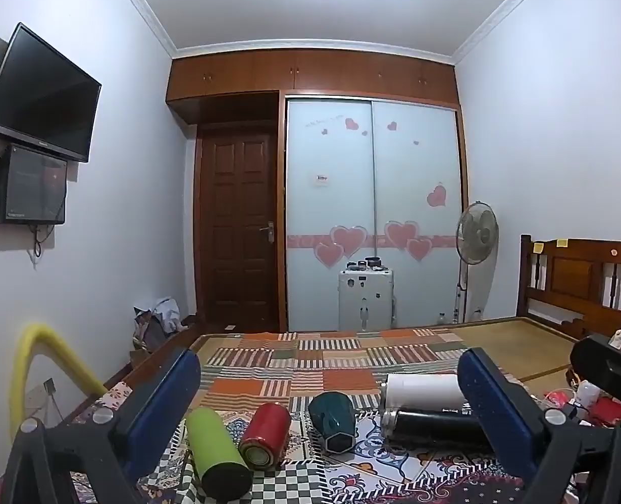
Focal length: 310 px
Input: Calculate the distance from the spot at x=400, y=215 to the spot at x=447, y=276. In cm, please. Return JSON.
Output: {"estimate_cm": 65.1}
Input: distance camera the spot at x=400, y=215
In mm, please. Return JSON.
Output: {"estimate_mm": 2382}
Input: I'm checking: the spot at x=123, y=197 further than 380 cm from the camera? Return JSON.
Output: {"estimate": false}
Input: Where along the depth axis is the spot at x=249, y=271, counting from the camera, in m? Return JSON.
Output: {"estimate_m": 2.972}
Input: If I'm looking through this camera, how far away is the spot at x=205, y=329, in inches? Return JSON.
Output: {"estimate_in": 62.9}
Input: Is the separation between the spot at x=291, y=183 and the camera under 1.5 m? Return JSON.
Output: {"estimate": false}
